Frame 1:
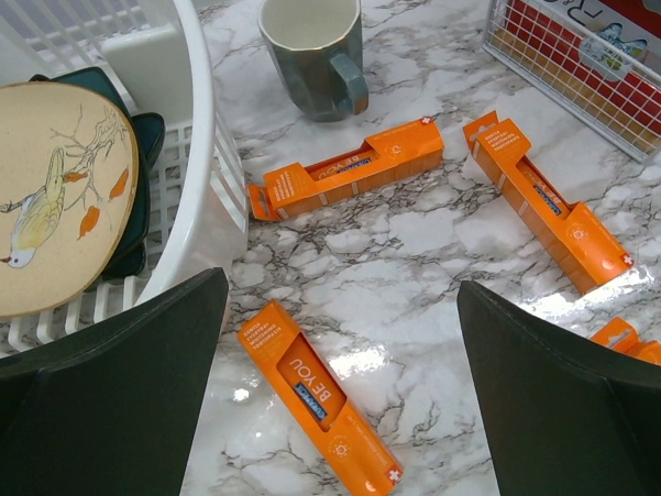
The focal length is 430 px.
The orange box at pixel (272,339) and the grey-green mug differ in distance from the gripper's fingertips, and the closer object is the orange box.
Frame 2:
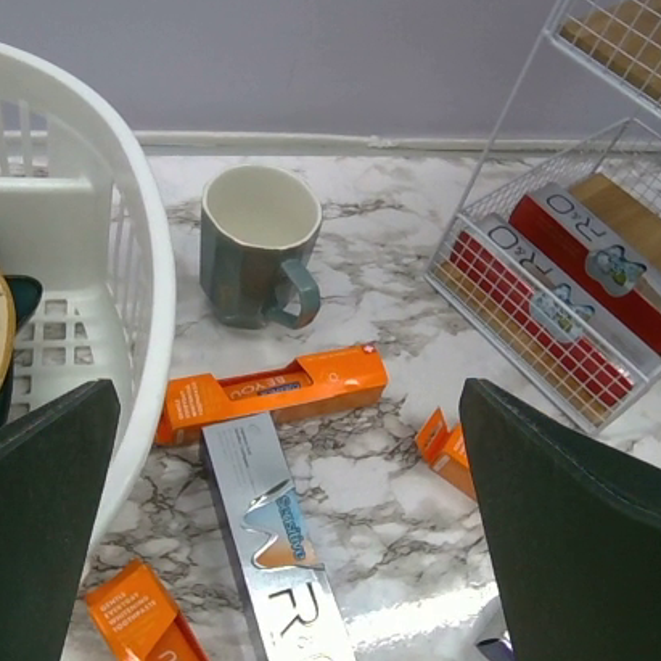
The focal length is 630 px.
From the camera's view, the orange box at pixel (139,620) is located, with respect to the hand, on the left.
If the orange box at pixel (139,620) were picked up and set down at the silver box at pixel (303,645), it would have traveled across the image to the right.
